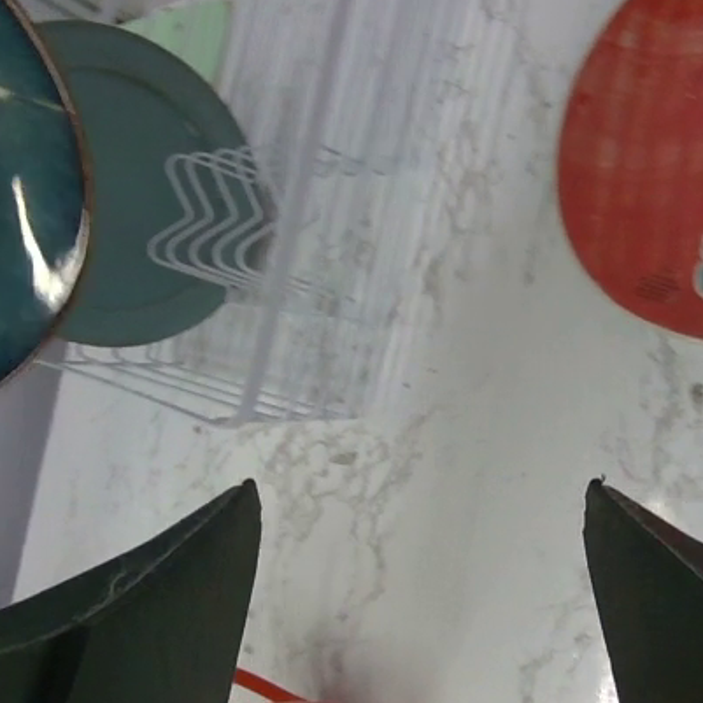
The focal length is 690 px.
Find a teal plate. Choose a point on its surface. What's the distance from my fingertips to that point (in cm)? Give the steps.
Where the fingertips would meet: pixel (421, 502), depth ≈ 14.9 cm
Teal plate: pixel (146, 107), depth ≈ 49.6 cm
Ahead = object depth − fingertip depth = 49.6 − 14.9 = 34.7 cm
Right of the fingertips ≈ -20.5 cm
Down from the fingertips ≈ -23.9 cm
Straight-line distance = √(ahead² + right² + down²) = √(34.7² + (-20.5)² + (-23.9)²) = 46.9 cm
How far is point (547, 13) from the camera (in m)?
0.416
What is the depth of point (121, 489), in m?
0.656
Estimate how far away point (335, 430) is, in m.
0.482
